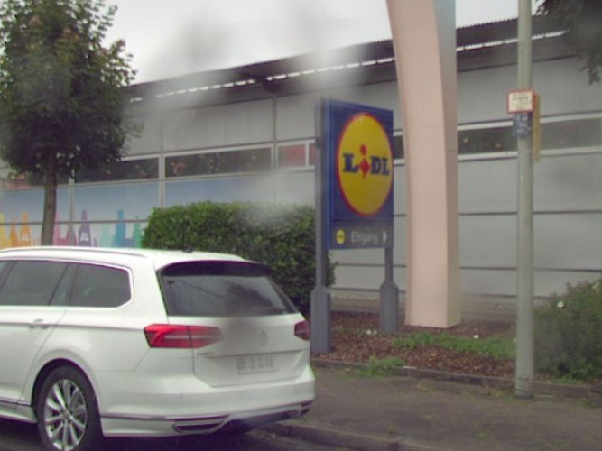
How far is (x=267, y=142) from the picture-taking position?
20.6 m

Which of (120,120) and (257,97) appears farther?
(257,97)

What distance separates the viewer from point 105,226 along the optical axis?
24129 millimetres

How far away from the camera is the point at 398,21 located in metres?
12.7

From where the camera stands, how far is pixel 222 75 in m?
19.7

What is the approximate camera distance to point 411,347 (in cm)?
1064

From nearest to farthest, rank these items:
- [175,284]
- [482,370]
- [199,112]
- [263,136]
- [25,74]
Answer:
[175,284], [482,370], [25,74], [263,136], [199,112]

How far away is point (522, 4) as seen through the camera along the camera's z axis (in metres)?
8.26

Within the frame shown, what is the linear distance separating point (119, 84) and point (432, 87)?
6.79 m

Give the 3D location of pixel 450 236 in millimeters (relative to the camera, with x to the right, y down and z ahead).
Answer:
(2043, 145, 12562)

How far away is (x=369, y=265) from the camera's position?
18.8m

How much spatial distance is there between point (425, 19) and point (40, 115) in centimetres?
702

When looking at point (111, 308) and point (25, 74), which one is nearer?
point (111, 308)

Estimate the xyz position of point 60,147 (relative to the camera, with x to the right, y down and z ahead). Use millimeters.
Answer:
(-4506, -1416, 16542)

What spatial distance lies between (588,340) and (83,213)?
59.8 feet

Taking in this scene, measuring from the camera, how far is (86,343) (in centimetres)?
589

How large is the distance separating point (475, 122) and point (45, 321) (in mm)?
12456

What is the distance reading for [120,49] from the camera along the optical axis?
1649cm

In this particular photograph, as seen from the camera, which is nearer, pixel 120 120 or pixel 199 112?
pixel 120 120

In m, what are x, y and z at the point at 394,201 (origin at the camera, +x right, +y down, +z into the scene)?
(1.19, -0.31, 11.72)

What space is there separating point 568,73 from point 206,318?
1222cm

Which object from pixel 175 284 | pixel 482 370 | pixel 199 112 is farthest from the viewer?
pixel 199 112

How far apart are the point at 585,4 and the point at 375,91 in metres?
9.65
